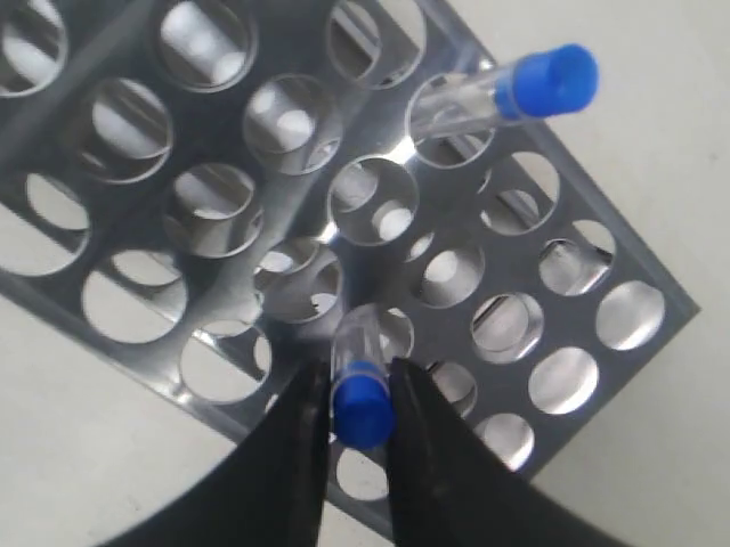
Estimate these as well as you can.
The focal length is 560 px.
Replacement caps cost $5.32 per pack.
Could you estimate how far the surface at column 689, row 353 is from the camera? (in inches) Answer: 11.4
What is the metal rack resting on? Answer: A pale, plain surface
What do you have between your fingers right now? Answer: I have a clear tube with a blue cap between my fingers.
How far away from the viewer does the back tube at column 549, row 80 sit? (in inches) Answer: 3.9
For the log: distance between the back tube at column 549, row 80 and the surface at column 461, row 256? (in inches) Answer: 2.2
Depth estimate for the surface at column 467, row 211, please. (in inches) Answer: 5.5
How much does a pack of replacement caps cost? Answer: $5.32 per pack
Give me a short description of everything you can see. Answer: A shiny metal rack with rows of round holes sits at an angle on a pale surface. Two clear tubes with blue caps are in view, one between my dark gripper fingers and the other leaning in a hole near the rack's edge. Most of the other holes look empty.
